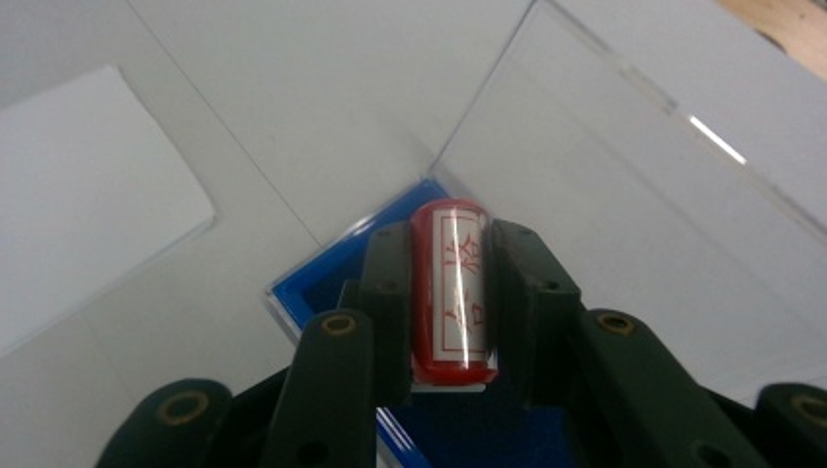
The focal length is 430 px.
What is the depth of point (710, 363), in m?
0.185
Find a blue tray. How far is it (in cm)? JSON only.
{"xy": [463, 429], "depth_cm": 15.2}
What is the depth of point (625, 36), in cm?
25.6
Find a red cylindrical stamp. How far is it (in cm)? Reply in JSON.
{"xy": [449, 223], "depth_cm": 9.4}
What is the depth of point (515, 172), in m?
0.212
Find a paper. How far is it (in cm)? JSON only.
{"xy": [104, 199], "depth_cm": 18.6}
